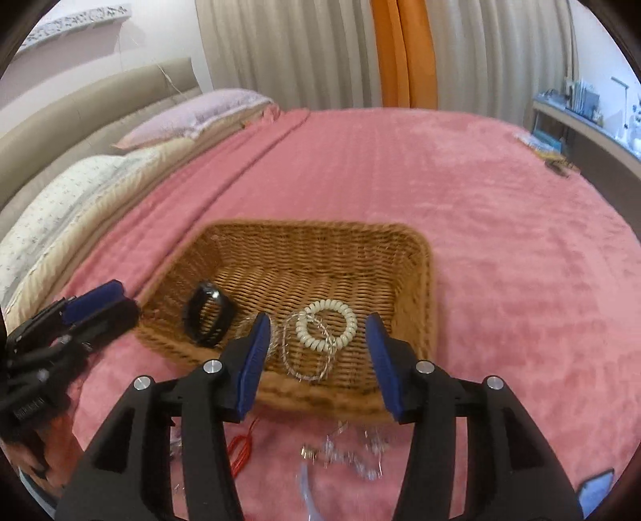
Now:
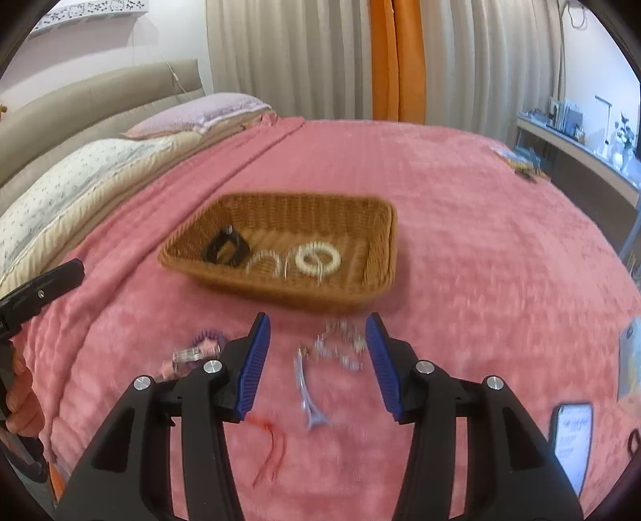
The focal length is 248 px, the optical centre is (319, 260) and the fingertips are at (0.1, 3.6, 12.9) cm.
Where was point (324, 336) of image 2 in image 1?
[335, 437]
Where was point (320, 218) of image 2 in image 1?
[329, 254]
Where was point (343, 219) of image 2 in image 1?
[358, 256]
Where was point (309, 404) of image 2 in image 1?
[314, 516]
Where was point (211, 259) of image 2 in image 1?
[193, 320]
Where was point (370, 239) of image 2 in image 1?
[396, 284]
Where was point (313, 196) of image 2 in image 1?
[317, 226]
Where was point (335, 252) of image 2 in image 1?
[349, 312]
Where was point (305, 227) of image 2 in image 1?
[310, 267]
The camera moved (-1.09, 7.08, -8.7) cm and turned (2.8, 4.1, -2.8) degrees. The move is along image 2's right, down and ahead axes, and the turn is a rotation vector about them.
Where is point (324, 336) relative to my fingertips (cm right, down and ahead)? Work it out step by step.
Same point in image 1: (335, 437)
Lens distortion: too large to triangulate
Depth ~ 24.1 cm
Right of the camera ~ 0.5 cm
Down from the camera ~ 7.6 cm
From the fingertips = (right, down, depth) - fingertips = (0.5, 7.6, 24.1) - (0.1, 3.6, 12.9) = (0.4, 4.0, 11.2) cm
If I closed now, would that point be between the fingertips? no
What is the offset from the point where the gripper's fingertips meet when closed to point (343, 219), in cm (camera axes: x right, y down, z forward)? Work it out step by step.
Same point in image 1: (358, 256)
Lens distortion: small
Corrected for the turn = (358, 256) rotated by (-2.8, -4.1, 2.8) degrees = (340, 270)
Parallax in y = 270 - 219 = 51 px
Pixels from centre = 270 - 260 = 10 px
Depth = (focal length * move down - pixels from centre * move ahead) / parallax = (248 * 7.08 - 10 * (-8.7)) / 51 = (1755.84 - (-87)) / 51 = 1842.84 / 51 = 36.1 cm
Right of the camera = (x - centre x) * depth / focal length = (343 - 319) * 36.1 / 248 = 3.5 cm
Down from the camera = (y - centre y) * depth / focal length = (219 - 260) * 36.1 / 248 = -6.0 cm
From the fingertips = (right, down, depth) - fingertips = (3.5, -6.0, 36.1) - (0.1, 3.6, 12.9) = (3.4, -9.6, 23.2) cm
If I closed now, would that point be between the fingertips? no
